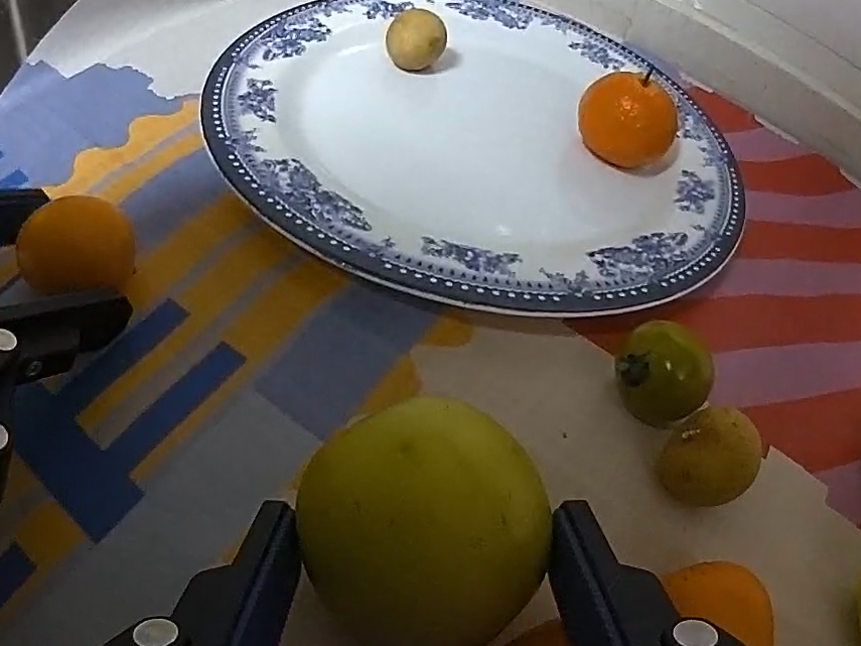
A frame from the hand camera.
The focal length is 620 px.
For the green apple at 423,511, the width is 45mm.
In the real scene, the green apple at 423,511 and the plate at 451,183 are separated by 142mm, point to point.
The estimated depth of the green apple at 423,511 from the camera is 97mm.
